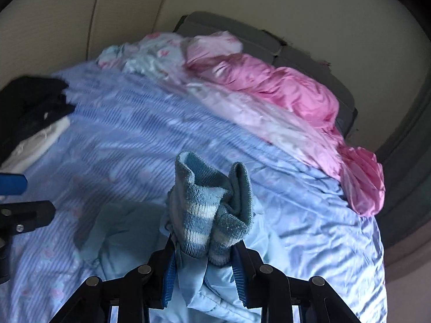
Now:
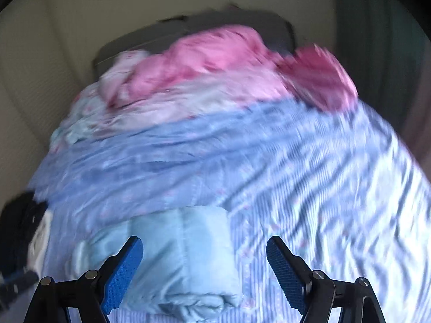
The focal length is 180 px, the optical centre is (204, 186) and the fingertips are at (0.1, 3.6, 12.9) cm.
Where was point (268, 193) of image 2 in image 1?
[301, 250]
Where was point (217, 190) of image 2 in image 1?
[271, 224]
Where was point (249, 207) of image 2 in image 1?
[286, 253]
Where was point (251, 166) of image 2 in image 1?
[299, 220]
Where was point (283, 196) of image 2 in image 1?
[308, 258]
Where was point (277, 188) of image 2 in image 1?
[307, 250]
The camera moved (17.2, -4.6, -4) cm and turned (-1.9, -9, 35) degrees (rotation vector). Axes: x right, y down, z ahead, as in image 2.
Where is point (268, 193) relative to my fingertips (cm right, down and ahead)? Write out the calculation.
In image 1: (301, 250)
Lens distortion: too large to triangulate
Estimated depth ≈ 33.3 cm
Right of the camera ≈ 12.4 cm
Down from the camera ≈ 1.4 cm
Offset = (right, down, depth) - fingertips = (12.4, 1.4, 33.3) - (0.1, 3.6, 12.9) = (12.3, -2.2, 20.4) cm
Between the fingers? no
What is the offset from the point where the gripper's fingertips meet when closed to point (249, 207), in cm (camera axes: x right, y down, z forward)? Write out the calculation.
In image 1: (286, 253)
Lens distortion: too large to triangulate
Estimated depth ≈ 32.2 cm
Right of the camera ≈ 8.2 cm
Down from the camera ≈ 3.9 cm
Offset = (right, down, depth) - fingertips = (8.2, 3.9, 32.2) - (0.1, 3.6, 12.9) = (8.1, 0.3, 19.3) cm
Between the fingers? no
